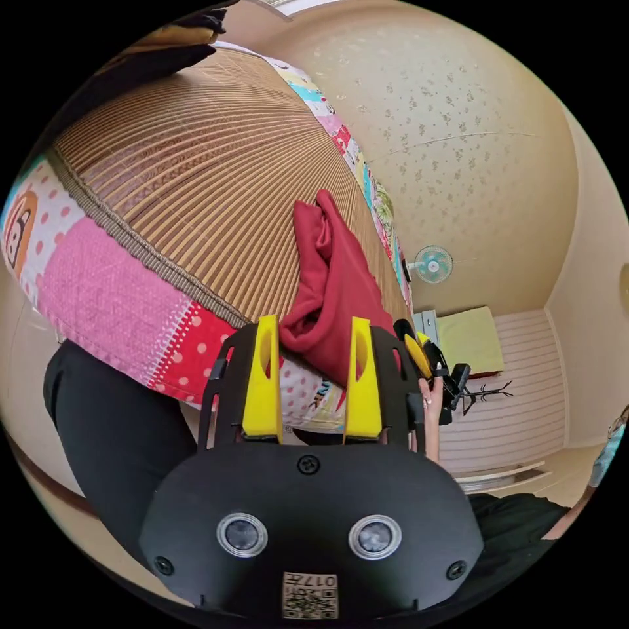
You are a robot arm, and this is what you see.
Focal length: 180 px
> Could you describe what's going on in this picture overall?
A black gripper with yellow fingers is held over a red cloth lying on a slatted, woven-looking surface with a colorful patchwork border. A person in dark clothing is nearby, and a second gripper with yellow parts is visible to the right. The room has pale walls, and a small fan stands in the background.
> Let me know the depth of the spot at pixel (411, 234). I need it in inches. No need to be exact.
72 in
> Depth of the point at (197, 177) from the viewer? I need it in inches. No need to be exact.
6 in
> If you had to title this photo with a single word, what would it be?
Folding
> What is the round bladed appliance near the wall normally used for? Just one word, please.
Cooling
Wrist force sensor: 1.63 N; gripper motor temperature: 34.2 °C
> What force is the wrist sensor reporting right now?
The wrist force sensor reads 1.63 N.
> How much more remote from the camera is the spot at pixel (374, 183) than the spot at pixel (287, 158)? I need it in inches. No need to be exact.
41 in
